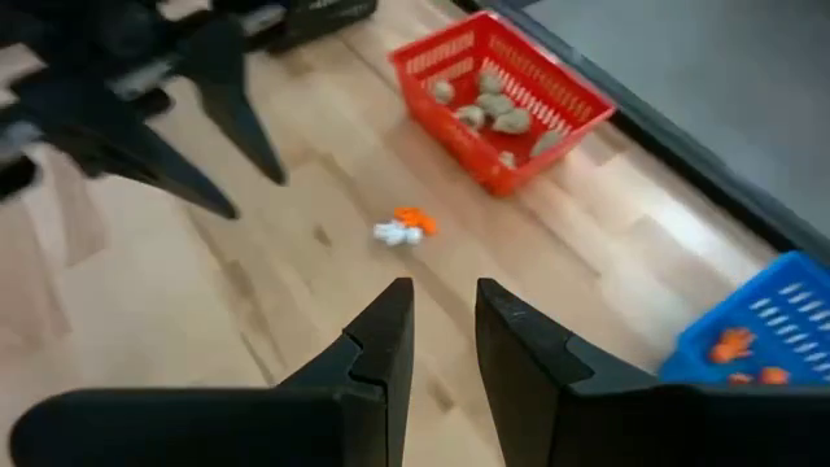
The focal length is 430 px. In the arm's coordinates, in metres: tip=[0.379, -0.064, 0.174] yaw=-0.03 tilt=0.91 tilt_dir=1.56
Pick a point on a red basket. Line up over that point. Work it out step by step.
Red basket: at (499, 91)
Where the gripper would land: (434, 412)
Gap right in the image ≈ 0.065 m
Gap up in the image ≈ 0.269 m
Image right, in the arm's axes = (cos(yaw), sin(yaw)) = (cos(-0.03), sin(-0.03)) = (1.000, -0.030)
Image up, in the arm's axes = (-sin(yaw), cos(yaw)) = (0.030, 1.000)
Move = gap right × image right + gap up × image up = 0.065 × (1.000, -0.030) + 0.269 × (0.030, 1.000) = (0.073, 0.267) m
Target = tip + move = (0.379, -0.064) + (0.073, 0.267) = (0.452, 0.203) m
Length of the move = √(0.073² + 0.267²) = 0.277 m
Lined up to begin with (within 0.02 m)? 0.277 ≥ 0.02, so no
